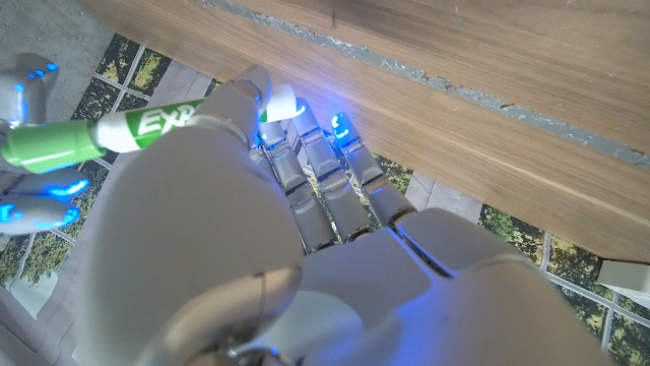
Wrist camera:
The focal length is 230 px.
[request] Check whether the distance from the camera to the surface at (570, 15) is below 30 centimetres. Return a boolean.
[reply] true
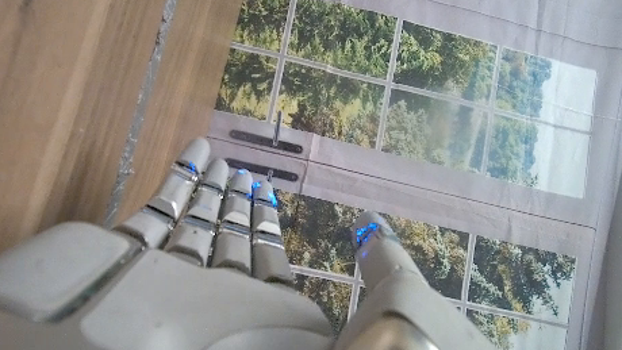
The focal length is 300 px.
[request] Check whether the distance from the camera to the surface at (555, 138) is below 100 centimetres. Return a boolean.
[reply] true
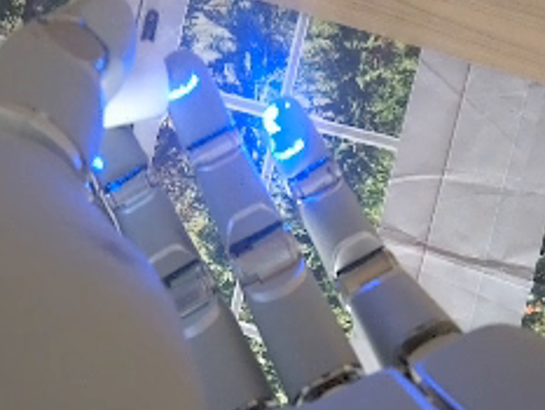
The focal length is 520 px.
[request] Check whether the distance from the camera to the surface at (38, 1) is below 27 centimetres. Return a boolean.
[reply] false
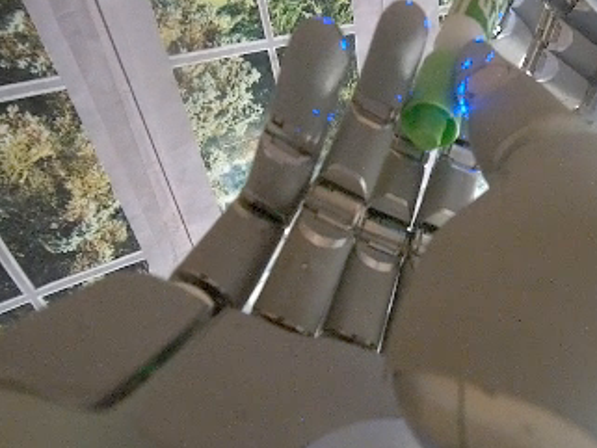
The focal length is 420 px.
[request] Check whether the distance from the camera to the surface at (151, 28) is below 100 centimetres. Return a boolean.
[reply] true
